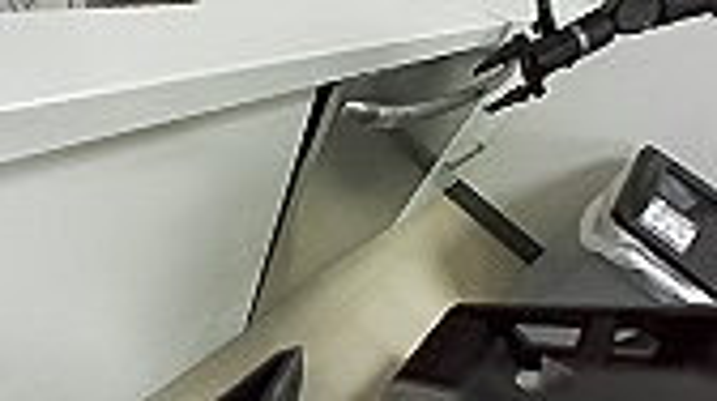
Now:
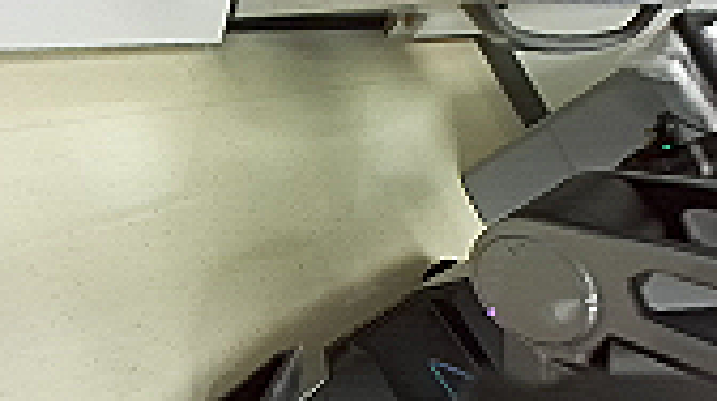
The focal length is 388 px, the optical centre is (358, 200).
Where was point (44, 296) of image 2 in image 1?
out of view
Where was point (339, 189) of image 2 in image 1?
[311, 328]
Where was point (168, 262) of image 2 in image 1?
out of view
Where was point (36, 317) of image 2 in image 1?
out of view
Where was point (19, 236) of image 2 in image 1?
out of view
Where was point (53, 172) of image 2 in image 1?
out of view
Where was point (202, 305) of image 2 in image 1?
out of view
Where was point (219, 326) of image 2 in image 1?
out of view
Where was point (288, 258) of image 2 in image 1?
out of view
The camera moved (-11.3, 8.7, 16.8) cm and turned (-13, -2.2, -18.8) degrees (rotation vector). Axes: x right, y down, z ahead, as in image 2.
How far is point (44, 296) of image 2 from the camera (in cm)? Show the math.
In image 1: out of view, so can't triangulate
Depth ≈ 65.5 cm
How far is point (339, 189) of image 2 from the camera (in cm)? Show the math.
In image 1: (311, 328)
Lens distortion: small
Without the rotation = (311, 328) rotated by (13, 2.2, 18.8) degrees = (305, 219)
Disparity in x = 305 - 339 = -34 px
Pixels from centre = 305 - 358 = -53 px
Depth = (focal length * move right - pixels from centre * move ahead) / disparity = (388 * (-11.3) - (-53) * 16.8) / (-34) = (-4384.4 - (-890.4)) / (-34) = -3494 / (-34) = 102.8 cm
